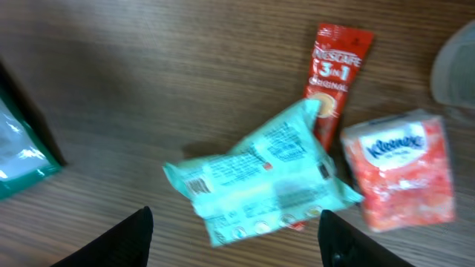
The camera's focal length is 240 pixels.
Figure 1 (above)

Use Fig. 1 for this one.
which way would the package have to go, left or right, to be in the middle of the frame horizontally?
left
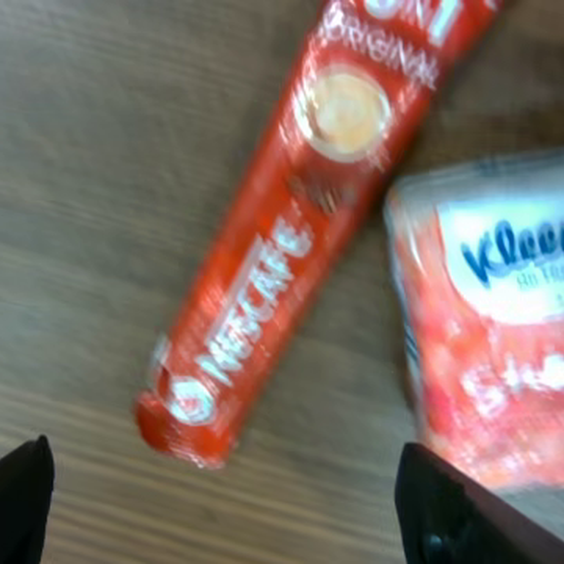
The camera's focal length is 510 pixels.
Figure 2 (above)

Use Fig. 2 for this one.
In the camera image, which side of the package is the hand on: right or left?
left
